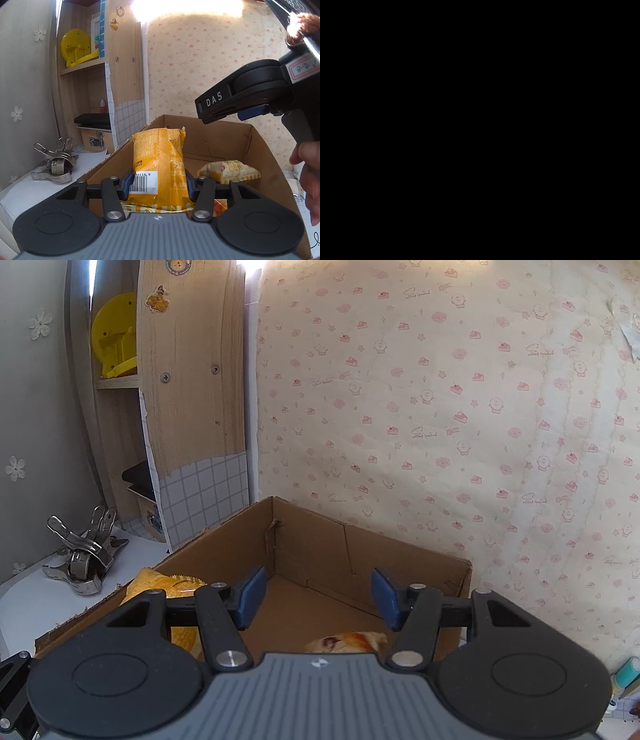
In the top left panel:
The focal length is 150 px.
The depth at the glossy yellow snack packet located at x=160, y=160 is 12.5 centimeters.
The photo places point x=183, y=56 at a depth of 31.9 centimeters.
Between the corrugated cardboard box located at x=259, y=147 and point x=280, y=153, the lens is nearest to the corrugated cardboard box located at x=259, y=147.
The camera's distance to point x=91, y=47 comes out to 37.1 centimeters.
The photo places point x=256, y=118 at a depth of 30.2 centimeters.
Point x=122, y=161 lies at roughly 20.1 centimeters from the camera.
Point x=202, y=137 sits 35.0 centimeters from the camera.
